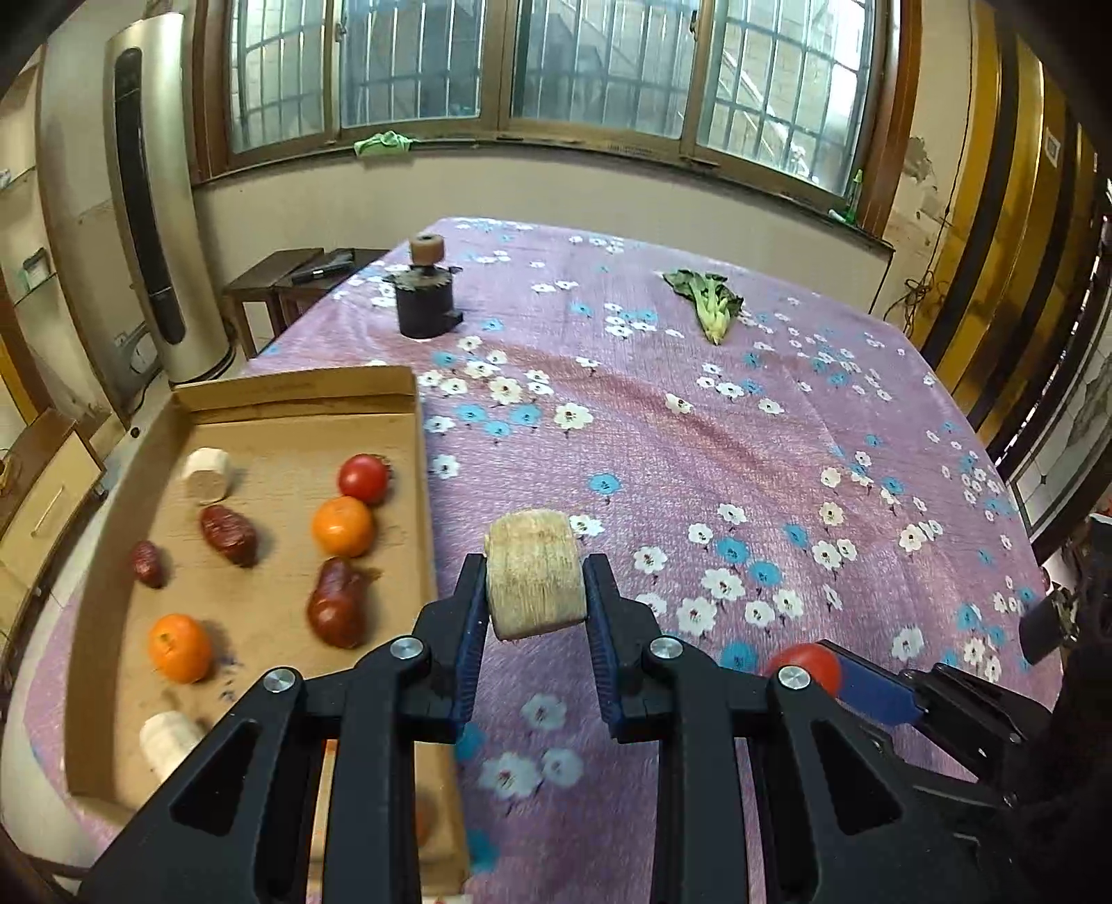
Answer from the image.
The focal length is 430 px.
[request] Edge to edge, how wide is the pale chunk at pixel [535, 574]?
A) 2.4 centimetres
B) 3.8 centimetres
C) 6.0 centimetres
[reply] A
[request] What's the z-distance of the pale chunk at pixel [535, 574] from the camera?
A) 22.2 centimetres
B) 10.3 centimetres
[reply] B
